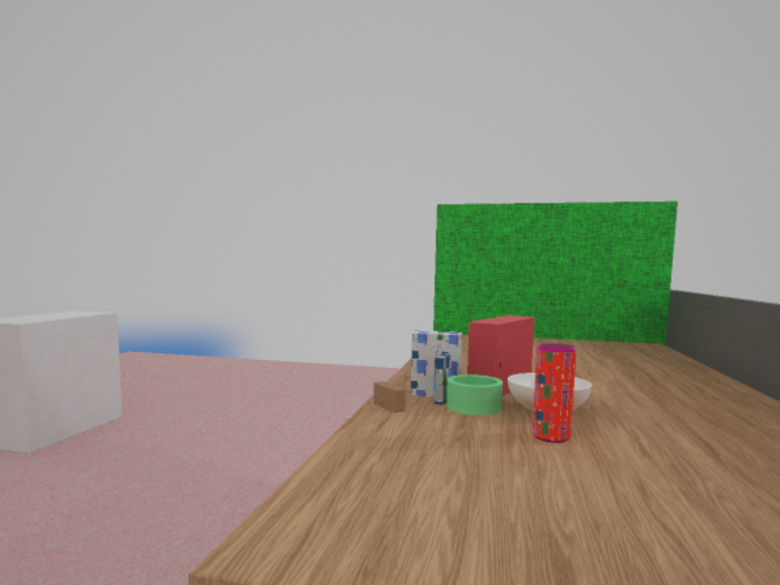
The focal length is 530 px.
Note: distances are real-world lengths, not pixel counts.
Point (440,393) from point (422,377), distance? 0.067 m
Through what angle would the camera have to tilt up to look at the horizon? 3 deg
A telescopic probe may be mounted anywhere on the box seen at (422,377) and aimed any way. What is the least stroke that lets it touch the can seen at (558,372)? 0.213 m
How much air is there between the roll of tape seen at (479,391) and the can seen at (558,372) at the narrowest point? 0.104 m
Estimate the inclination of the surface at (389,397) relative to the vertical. 1 deg
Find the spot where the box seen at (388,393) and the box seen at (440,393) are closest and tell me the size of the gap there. 0.072 m
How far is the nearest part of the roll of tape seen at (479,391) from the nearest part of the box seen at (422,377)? 0.017 m
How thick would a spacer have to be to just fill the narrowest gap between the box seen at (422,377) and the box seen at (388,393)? 0.073 m
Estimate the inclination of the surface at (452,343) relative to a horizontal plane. 90 deg
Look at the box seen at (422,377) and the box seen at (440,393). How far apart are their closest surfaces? 0.013 m
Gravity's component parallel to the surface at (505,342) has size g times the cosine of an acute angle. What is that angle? 0 deg
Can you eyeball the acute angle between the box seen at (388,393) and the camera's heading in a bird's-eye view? 34 deg
